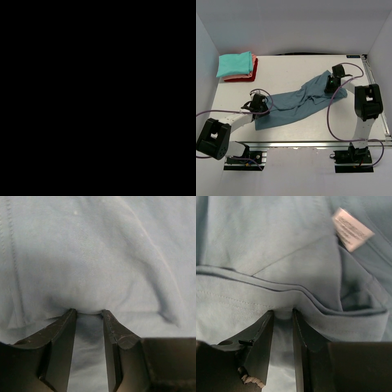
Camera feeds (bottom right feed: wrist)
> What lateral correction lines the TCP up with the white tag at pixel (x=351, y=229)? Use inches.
1.9in right
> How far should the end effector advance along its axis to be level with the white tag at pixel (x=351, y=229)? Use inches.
approx. 0.9in
